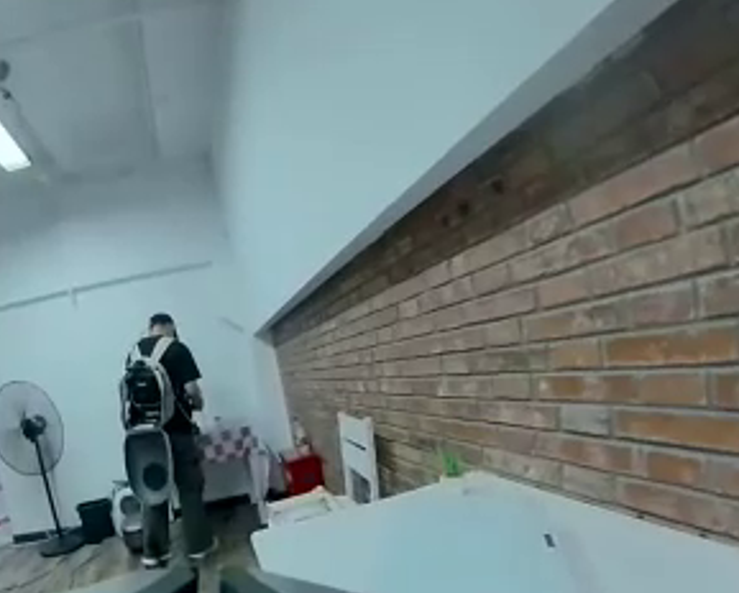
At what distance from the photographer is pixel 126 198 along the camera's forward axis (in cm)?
288.2

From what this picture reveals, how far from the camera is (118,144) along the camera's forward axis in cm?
271.4

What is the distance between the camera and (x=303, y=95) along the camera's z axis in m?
1.260

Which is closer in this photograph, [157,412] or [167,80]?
[157,412]

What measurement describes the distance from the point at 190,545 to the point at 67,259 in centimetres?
253.7

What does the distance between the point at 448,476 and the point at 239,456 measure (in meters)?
1.981

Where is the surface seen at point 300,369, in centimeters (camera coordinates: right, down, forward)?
(-42.2, 45.6, 242.2)

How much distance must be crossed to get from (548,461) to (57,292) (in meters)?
3.369

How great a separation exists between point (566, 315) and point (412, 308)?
52.1 cm

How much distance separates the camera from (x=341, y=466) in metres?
1.950

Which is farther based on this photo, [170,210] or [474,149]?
[170,210]

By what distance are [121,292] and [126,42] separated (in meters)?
1.861

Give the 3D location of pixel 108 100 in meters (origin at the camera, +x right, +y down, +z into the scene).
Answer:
(-1.654, -1.491, 2.237)

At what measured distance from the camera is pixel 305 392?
7.863ft

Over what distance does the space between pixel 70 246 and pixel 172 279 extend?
959mm

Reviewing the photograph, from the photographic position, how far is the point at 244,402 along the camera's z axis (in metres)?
2.895

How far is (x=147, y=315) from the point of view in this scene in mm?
2759

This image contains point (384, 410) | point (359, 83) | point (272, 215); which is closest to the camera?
point (359, 83)

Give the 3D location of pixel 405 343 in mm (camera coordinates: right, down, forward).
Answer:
(115, 146, 1273)

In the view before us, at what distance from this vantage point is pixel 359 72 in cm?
94.5

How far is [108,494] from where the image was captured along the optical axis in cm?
227.8

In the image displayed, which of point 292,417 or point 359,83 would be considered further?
point 292,417

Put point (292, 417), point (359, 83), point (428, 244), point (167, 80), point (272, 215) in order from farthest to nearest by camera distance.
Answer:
point (292, 417) → point (167, 80) → point (272, 215) → point (428, 244) → point (359, 83)
